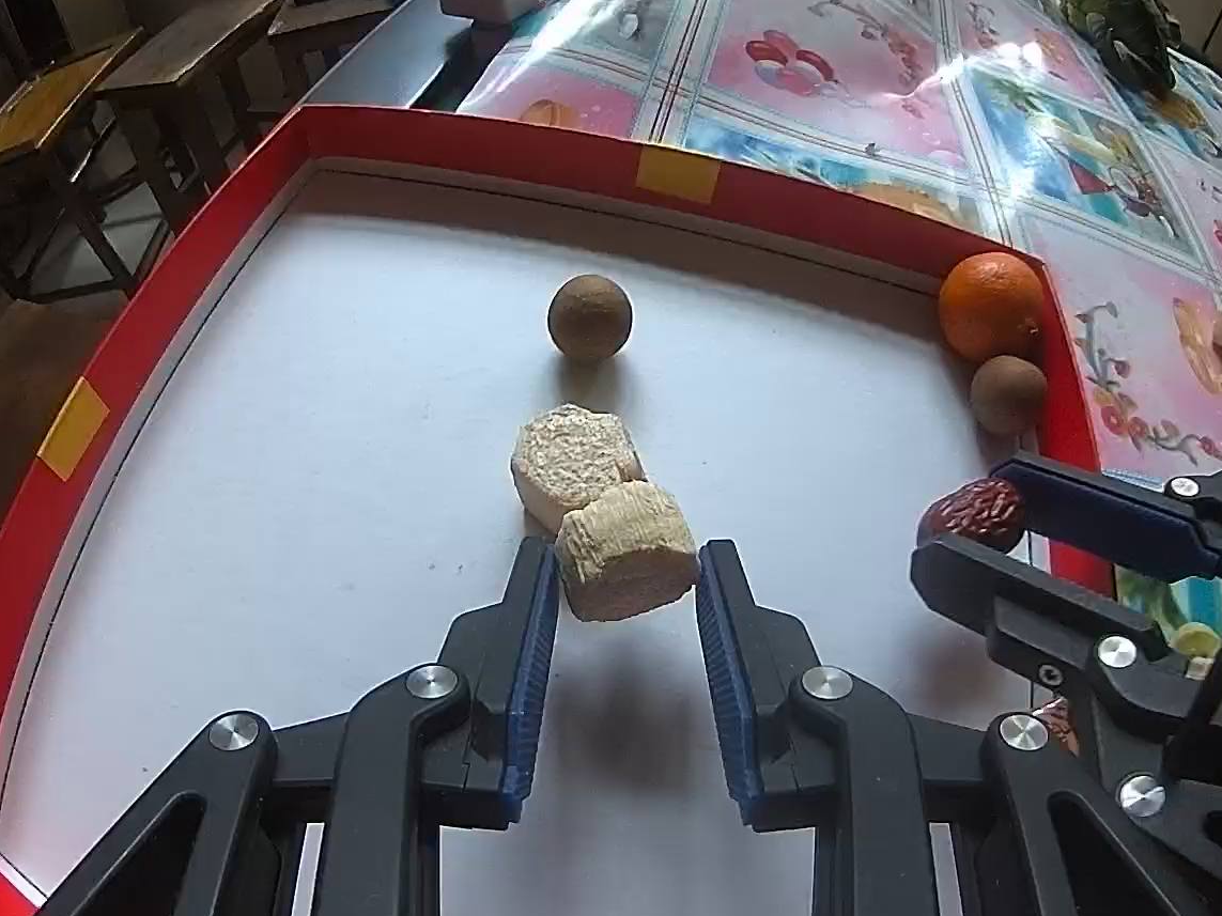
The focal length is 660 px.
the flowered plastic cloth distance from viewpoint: 11.2 inches.
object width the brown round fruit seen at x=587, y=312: 0.8 inches.
